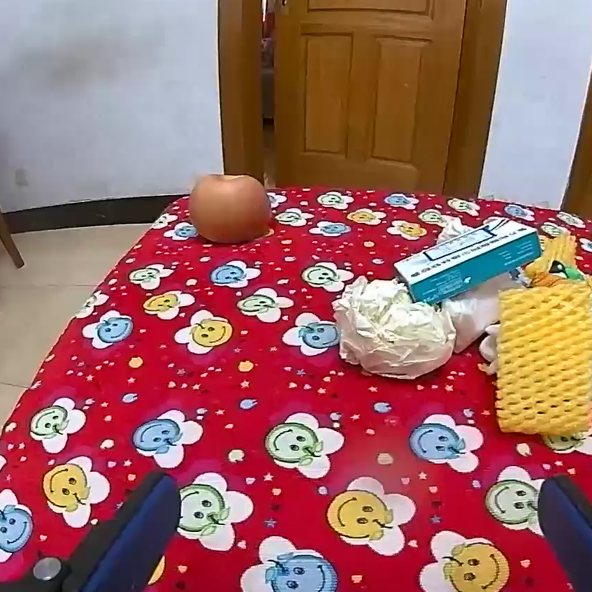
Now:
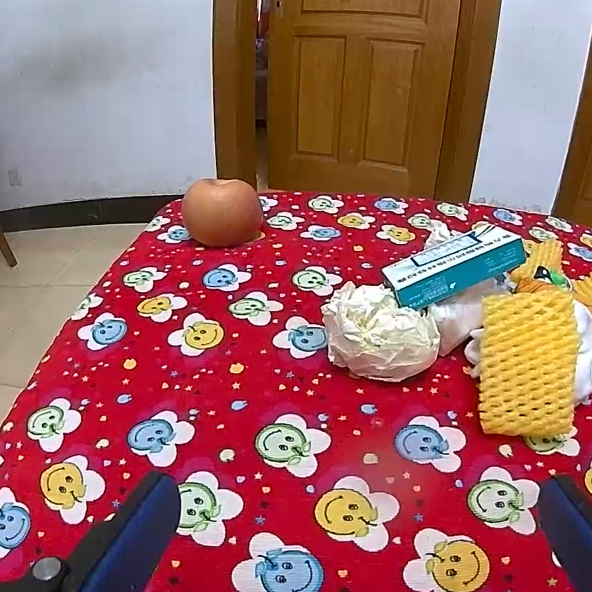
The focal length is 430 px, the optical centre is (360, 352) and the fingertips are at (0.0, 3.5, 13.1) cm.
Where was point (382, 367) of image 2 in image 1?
[396, 364]
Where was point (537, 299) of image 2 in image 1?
[555, 293]
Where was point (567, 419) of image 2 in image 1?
[587, 417]
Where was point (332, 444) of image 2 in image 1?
[345, 444]
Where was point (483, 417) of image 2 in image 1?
[500, 415]
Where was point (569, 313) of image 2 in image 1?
[587, 307]
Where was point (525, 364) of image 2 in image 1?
[543, 360]
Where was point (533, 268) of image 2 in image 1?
[548, 263]
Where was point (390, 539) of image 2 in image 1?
[406, 543]
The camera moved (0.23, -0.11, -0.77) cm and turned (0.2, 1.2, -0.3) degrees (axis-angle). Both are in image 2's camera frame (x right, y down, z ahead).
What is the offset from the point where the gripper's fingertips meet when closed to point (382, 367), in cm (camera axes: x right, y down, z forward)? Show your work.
Same point in image 1: (396, 364)
Lens distortion: small
With the camera's turn undone = (396, 364) rotated by (-0.2, -1.2, 0.3) degrees = (387, 366)
Parallax in x = 387 − 382 = 5 px, too small to triangulate
Depth by eye ≈ 24.2 cm
Right of the camera = (x − centre x) × depth ÷ focal length = (382 − 360) × 24.2 ÷ 430 = 1.2 cm
Down from the camera = (y − centre y) × depth ÷ focal length = (367 − 352) × 24.2 ÷ 430 = 0.8 cm
Offset = (right, down, depth) − fingertips = (1.2, 0.8, 24.2) − (0.0, 3.5, 13.1) = (1.2, -2.7, 11.1) cm
Between the fingers? no
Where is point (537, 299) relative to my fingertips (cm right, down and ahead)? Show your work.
Same point in image 1: (555, 293)
Lens distortion: too large to triangulate
Depth by eye ≈ 23.2 cm
Right of the camera ≈ 10.2 cm
Down from the camera ≈ -3.1 cm
Offset = (right, down, depth) − fingertips = (10.2, -3.1, 23.2) − (0.0, 3.5, 13.1) = (10.2, -6.6, 10.1) cm
Between the fingers? no
